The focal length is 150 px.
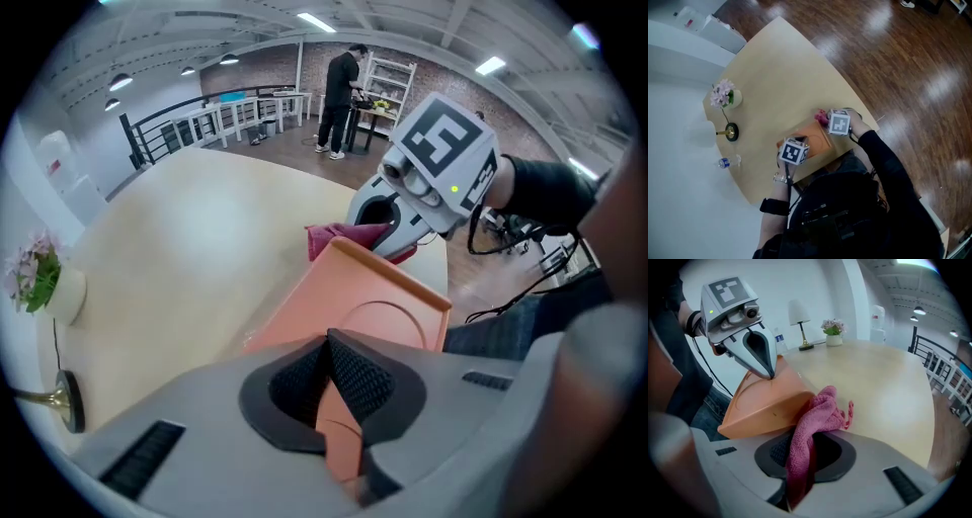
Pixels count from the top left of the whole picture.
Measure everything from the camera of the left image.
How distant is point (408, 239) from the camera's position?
0.139 m

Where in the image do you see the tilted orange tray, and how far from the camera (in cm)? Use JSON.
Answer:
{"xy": [354, 294], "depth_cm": 13.3}

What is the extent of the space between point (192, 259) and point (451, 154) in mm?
327

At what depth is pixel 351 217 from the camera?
0.190 metres

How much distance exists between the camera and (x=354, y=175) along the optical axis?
6.447 feet

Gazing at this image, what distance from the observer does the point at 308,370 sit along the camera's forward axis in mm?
78

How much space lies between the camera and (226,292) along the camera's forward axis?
18.0cm

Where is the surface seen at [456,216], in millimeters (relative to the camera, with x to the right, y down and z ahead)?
(109, -33, 103)

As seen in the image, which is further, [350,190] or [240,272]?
[350,190]

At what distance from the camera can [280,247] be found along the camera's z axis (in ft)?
0.746

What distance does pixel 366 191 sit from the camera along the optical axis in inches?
6.80

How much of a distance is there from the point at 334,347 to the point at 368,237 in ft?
0.381

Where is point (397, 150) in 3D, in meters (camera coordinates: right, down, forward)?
(0.065, -0.095, 0.114)

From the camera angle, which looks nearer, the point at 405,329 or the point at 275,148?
the point at 405,329

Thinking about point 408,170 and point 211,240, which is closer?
point 408,170

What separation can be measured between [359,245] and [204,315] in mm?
206

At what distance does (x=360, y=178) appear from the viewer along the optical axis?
1.940m

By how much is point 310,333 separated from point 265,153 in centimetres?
277.9
